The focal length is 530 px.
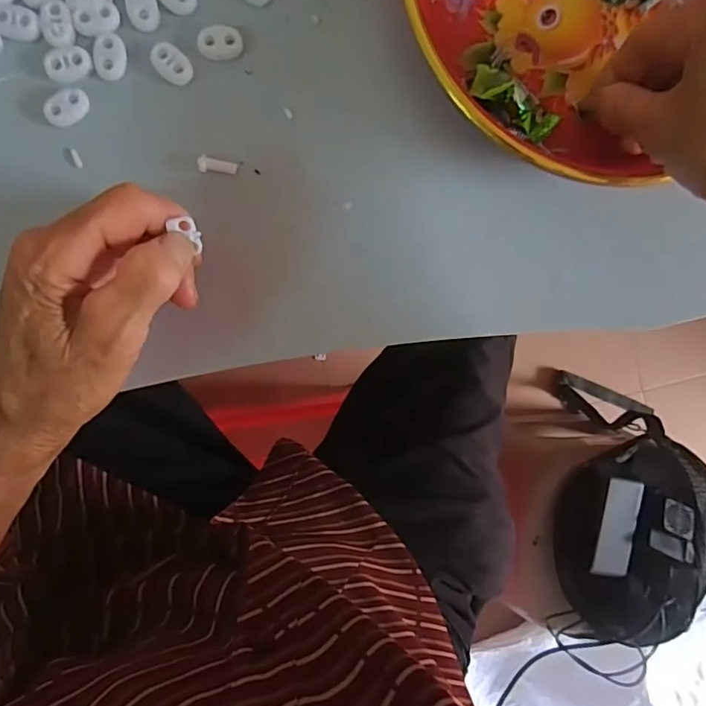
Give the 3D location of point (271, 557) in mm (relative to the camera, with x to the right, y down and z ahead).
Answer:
(-49, 123, 311)

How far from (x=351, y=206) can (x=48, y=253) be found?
146 millimetres

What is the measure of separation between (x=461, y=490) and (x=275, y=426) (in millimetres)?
546

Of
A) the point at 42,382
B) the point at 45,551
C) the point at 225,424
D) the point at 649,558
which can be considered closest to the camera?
the point at 42,382

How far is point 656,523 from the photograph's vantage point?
0.65m

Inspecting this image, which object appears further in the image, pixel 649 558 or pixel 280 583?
pixel 649 558

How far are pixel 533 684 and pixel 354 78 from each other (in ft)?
3.73

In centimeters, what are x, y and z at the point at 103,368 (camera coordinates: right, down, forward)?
(-10.0, 0.6, 21.0)

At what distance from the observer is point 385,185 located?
28.1 centimetres

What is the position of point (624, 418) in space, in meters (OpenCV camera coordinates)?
(0.422, 0.103, 0.815)

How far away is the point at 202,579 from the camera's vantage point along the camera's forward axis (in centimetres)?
30.9

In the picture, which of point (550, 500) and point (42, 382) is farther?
point (550, 500)

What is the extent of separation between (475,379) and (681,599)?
435 mm

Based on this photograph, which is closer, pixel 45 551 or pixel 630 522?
pixel 45 551

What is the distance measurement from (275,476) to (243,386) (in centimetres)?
50.6

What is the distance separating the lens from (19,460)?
8.64 inches

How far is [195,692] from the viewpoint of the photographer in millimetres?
217

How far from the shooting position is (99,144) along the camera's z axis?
0.27m

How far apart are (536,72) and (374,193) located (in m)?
0.11

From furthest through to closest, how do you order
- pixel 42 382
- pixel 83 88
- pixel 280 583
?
pixel 280 583
pixel 83 88
pixel 42 382

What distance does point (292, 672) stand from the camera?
0.791 feet

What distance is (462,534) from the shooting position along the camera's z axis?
0.44m

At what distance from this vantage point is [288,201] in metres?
0.28
